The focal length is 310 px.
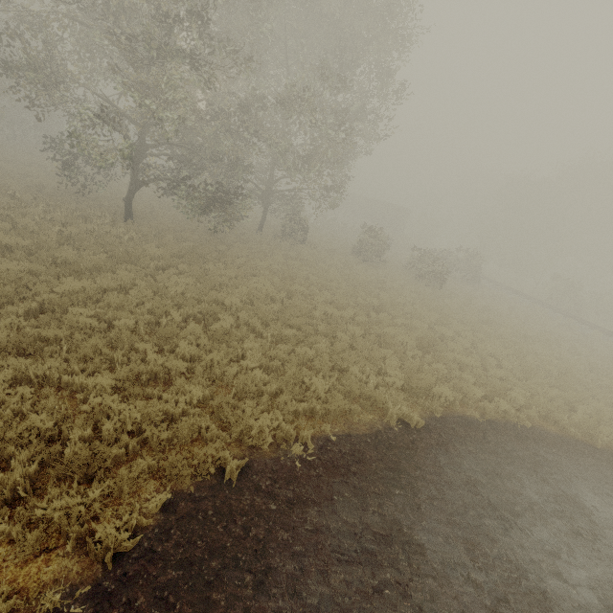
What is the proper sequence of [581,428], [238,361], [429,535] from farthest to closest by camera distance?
[581,428], [238,361], [429,535]

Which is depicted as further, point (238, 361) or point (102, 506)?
point (238, 361)

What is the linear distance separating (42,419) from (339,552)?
16.9 feet

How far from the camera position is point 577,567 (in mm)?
5699

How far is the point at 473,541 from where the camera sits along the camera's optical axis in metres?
5.57

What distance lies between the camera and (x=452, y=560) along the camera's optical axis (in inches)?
203

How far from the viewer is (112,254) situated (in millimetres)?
12477

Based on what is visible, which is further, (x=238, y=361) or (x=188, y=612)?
(x=238, y=361)

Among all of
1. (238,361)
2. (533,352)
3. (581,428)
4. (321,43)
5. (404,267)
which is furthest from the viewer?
(404,267)

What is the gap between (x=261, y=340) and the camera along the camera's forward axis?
9.58 metres

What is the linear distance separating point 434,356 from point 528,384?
364 cm

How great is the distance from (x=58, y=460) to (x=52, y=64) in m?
15.7

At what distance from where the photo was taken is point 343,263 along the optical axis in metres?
22.6

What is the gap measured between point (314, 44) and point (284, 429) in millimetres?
22098

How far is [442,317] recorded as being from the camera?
15.6 metres

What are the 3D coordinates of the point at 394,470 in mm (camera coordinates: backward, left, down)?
(-6543, -1871, 3507)

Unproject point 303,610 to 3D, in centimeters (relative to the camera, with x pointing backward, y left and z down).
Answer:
(-400, 4, 397)

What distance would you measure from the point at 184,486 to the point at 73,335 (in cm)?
431

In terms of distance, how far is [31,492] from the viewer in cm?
420

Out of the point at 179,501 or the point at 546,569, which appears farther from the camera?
the point at 546,569

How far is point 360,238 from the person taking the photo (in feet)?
86.5

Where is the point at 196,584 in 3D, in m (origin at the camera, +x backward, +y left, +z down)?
(-3.93, 1.41, 3.57)
